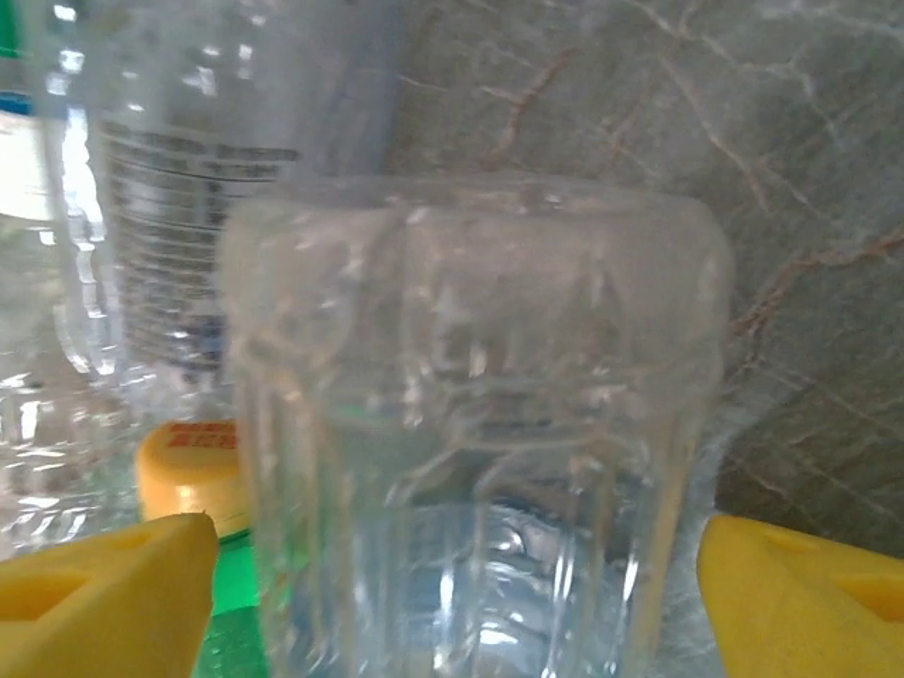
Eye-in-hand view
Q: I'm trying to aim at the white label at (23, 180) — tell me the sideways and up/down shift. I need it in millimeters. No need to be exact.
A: 89 left, 52 up
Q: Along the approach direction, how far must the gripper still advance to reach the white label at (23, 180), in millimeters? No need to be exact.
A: 45
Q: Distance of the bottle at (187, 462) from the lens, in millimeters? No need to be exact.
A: 121
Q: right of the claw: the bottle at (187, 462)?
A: nope
